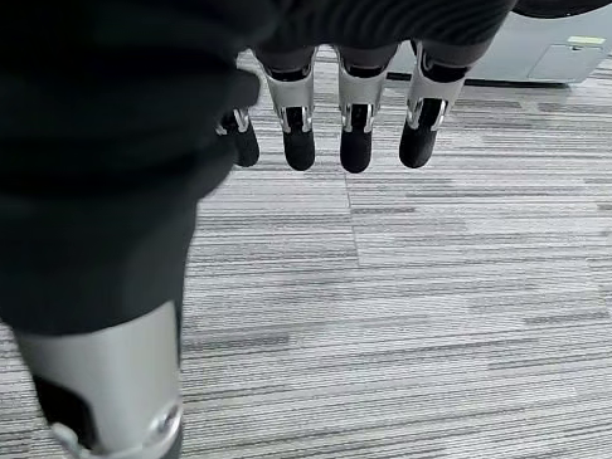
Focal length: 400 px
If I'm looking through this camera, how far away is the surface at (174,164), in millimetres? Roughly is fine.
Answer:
57 millimetres
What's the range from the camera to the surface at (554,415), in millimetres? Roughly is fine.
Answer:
578 millimetres
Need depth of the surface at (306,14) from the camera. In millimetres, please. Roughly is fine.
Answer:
72 millimetres
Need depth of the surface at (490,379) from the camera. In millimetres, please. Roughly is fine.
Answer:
594 millimetres
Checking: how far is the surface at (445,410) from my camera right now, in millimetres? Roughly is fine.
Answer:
566 millimetres
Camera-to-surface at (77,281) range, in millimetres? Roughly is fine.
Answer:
54 millimetres
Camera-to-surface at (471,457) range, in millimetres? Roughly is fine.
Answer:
539 millimetres
